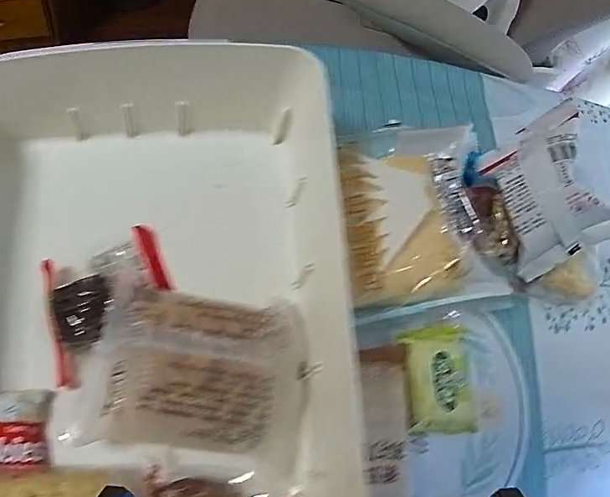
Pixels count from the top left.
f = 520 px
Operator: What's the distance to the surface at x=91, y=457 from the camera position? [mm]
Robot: 267 mm
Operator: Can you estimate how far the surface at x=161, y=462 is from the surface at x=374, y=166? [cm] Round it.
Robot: 23 cm
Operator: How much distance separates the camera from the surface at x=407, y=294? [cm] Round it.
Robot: 31 cm
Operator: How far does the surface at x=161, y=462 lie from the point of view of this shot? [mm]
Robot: 273 mm
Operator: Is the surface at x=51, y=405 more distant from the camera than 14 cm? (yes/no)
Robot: Yes
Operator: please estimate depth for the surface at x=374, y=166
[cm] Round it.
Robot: 34 cm
